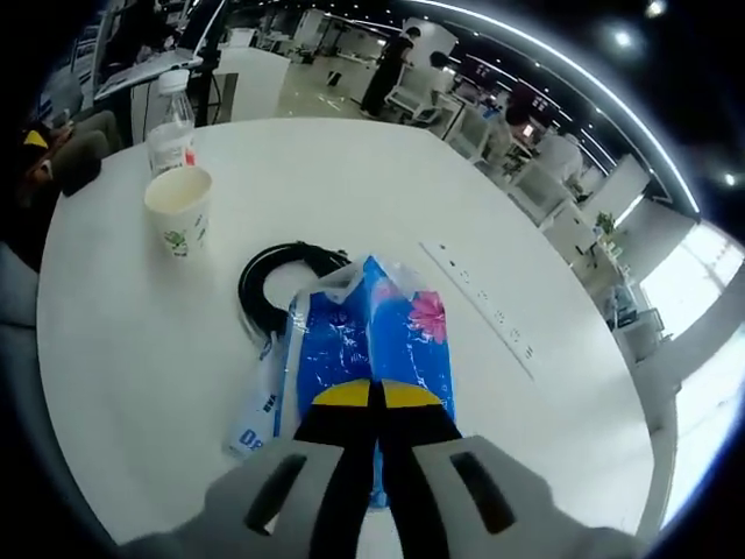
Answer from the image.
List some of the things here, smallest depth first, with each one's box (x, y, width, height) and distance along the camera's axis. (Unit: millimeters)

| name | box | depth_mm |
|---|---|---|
| white blue packet | [225, 333, 60, 125] | 145 |
| white paper cup | [144, 167, 68, 93] | 162 |
| black coiled cable | [237, 241, 112, 97] | 201 |
| white power strip | [420, 242, 118, 140] | 343 |
| office chair | [505, 161, 67, 70] | 1635 |
| office chair | [448, 107, 42, 56] | 1987 |
| office chair | [385, 66, 46, 49] | 2212 |

